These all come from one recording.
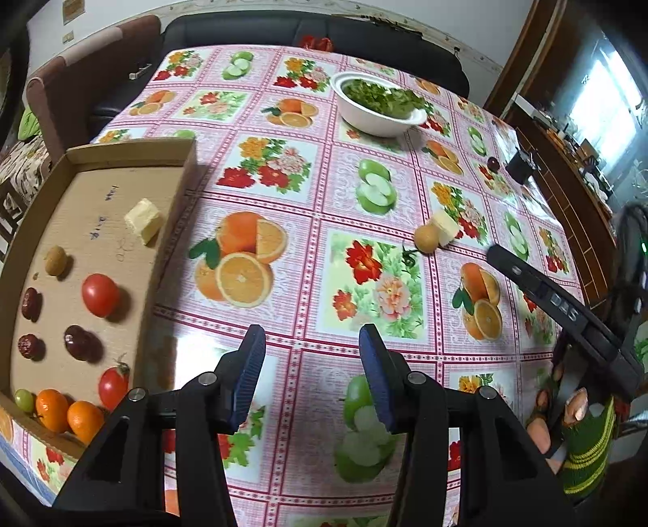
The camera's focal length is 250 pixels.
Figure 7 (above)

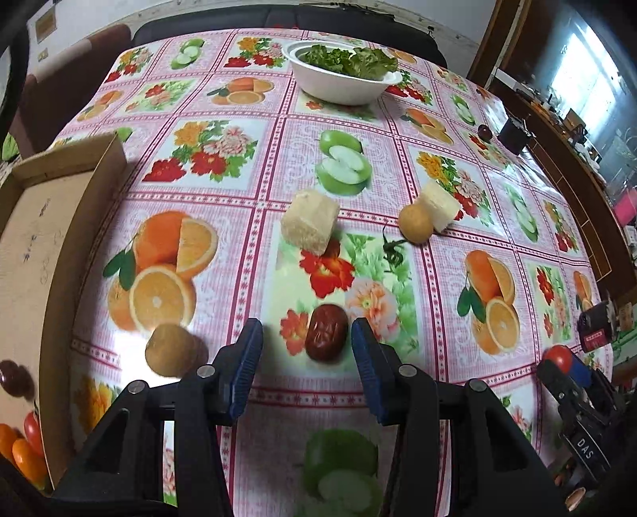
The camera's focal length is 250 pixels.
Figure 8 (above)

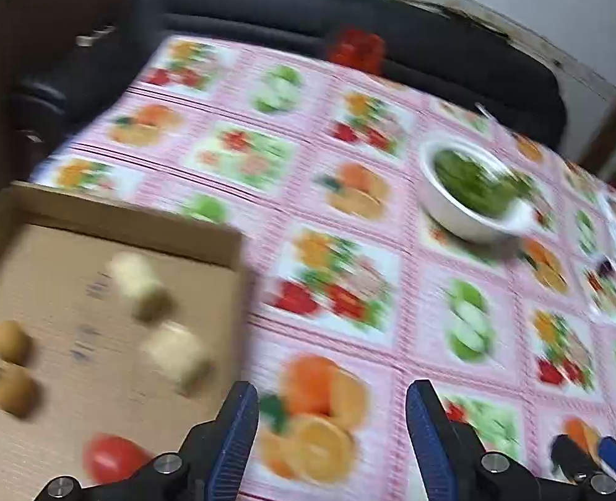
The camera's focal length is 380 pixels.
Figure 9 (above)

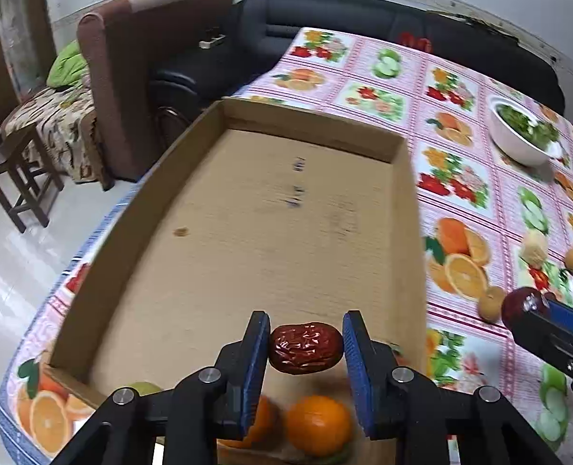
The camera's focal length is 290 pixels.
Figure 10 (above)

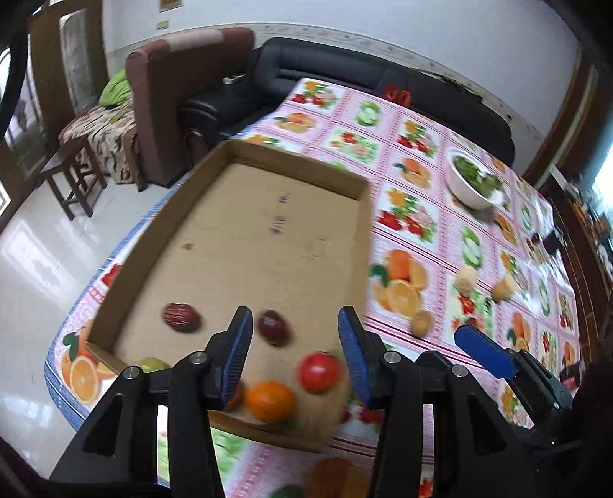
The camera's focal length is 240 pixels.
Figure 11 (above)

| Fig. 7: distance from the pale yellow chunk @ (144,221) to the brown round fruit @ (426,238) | 25.6 cm |
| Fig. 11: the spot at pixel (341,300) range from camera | 22.5 cm |
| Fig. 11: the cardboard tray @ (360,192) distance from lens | 30.2 cm |
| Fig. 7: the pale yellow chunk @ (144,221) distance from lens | 17.2 cm |
